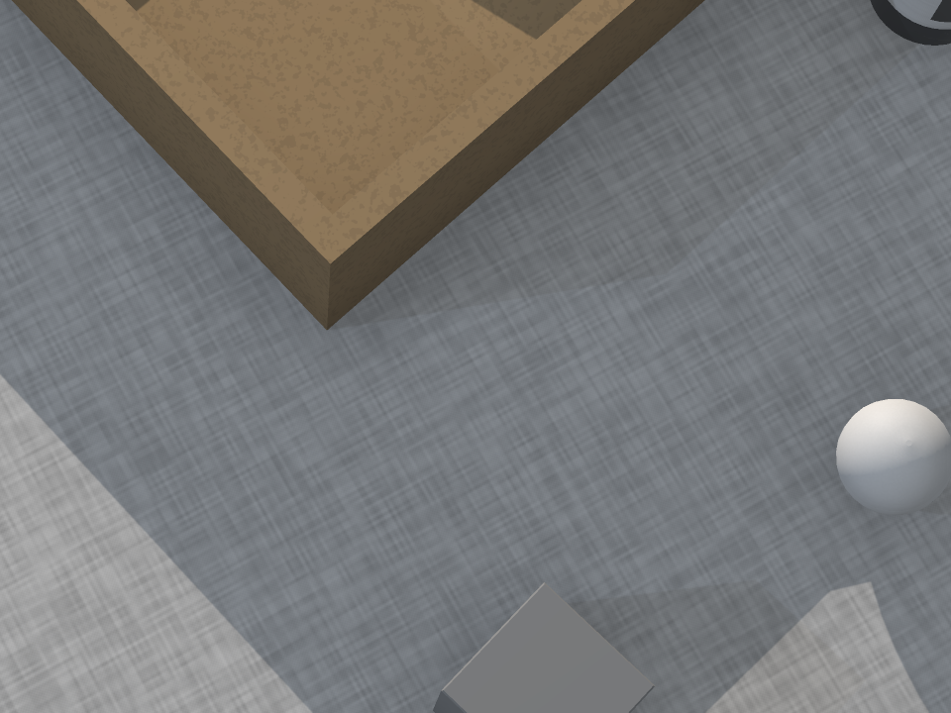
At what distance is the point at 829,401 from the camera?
0.852 meters

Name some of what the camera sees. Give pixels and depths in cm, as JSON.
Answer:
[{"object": "ball", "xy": [895, 457], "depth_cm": 80.8}]

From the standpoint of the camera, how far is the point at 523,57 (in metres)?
0.799

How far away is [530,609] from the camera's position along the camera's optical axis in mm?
775

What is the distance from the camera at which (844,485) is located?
828mm

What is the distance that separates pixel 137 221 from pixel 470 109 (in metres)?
0.136

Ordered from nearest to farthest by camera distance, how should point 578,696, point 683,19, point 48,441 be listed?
point 578,696, point 48,441, point 683,19

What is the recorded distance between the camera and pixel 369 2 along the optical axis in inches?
34.57

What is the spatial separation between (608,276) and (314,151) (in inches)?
4.48

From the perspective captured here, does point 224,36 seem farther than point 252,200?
Yes

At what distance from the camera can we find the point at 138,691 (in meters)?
0.807

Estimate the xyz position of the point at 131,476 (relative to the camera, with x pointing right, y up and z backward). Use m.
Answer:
(-0.118, -0.041, -0.827)

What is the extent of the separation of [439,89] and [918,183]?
17.7 centimetres

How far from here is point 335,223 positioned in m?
0.778

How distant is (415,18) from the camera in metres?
0.878

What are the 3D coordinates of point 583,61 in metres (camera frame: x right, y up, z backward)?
(0.037, 0.100, -0.821)

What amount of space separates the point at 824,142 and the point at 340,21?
0.181 metres

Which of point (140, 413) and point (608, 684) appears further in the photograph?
point (140, 413)
